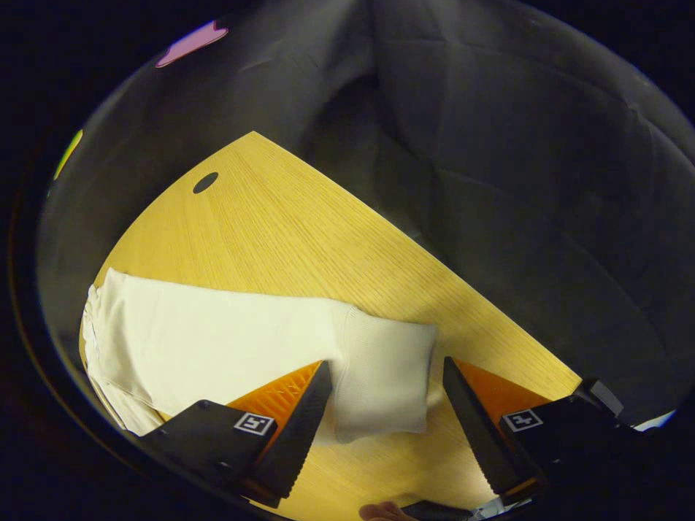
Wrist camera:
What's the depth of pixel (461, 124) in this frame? The camera is 38.5 centimeters from pixel (461, 124).
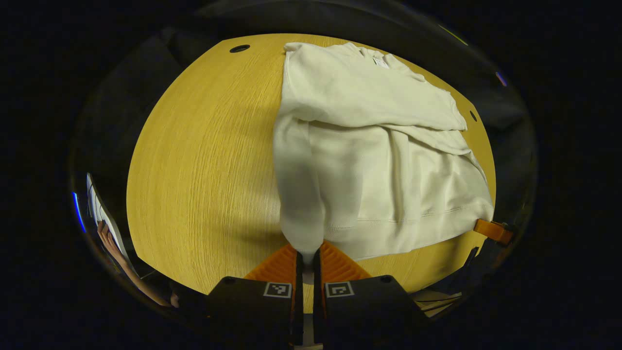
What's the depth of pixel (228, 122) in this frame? The camera is 14.7 centimeters from pixel (228, 122).
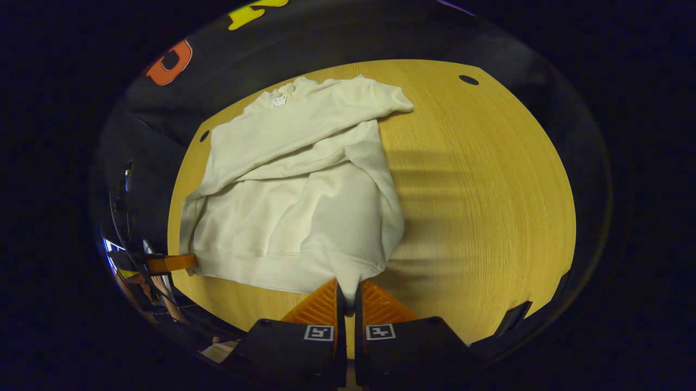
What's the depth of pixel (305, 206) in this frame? The camera is 21.7 centimeters from pixel (305, 206).
